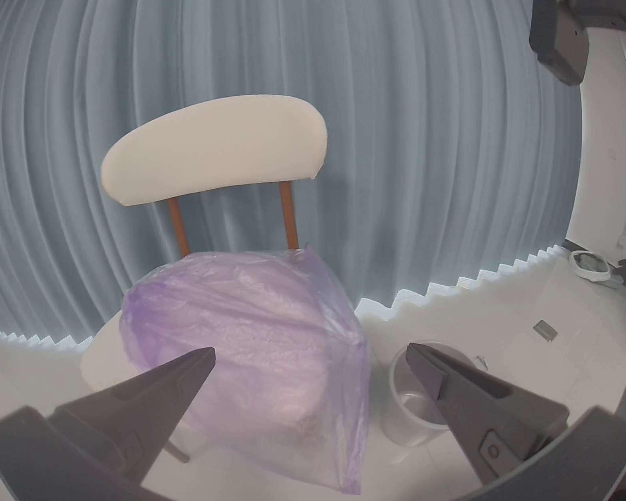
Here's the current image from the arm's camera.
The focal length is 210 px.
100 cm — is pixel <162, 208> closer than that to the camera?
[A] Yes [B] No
[A]
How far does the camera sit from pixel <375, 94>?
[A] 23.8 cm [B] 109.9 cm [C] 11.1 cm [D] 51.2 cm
[D]
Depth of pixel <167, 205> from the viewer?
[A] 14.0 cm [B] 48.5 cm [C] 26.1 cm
[B]
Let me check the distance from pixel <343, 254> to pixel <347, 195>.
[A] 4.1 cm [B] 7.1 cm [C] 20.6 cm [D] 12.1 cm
[C]
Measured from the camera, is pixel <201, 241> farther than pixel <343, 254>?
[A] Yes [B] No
[B]
